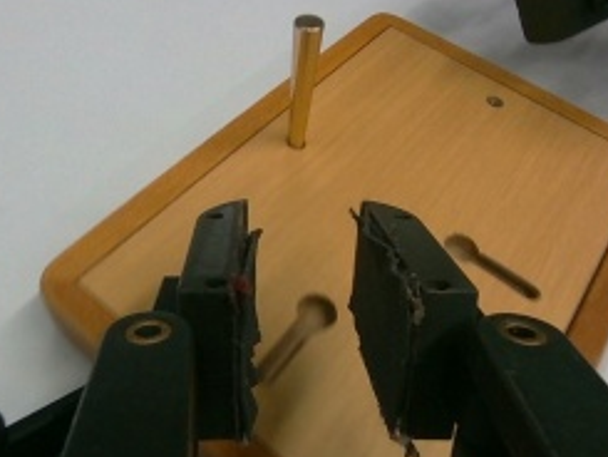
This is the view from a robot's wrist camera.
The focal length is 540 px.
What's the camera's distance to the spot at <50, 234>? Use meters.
0.153 m
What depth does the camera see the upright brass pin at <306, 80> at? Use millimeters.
146 mm
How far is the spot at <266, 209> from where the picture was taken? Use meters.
0.147 m
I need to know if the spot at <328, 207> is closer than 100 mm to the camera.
nope
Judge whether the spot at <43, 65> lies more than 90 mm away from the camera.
yep
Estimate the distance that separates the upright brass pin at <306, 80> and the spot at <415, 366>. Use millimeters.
93 mm
